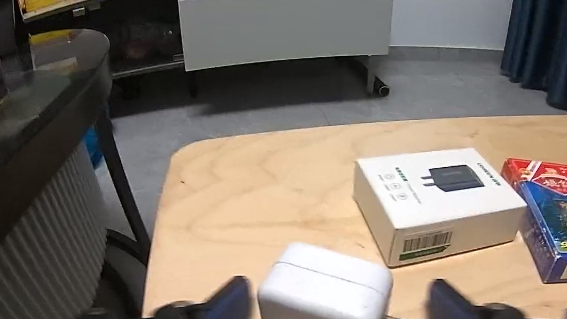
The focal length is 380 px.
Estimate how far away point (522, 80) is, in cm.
142.8
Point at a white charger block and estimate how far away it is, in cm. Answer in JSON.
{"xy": [324, 303], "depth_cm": 11.3}
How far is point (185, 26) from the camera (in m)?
0.854
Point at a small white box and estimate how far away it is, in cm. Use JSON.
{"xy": [430, 205], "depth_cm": 17.4}
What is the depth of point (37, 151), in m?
0.161
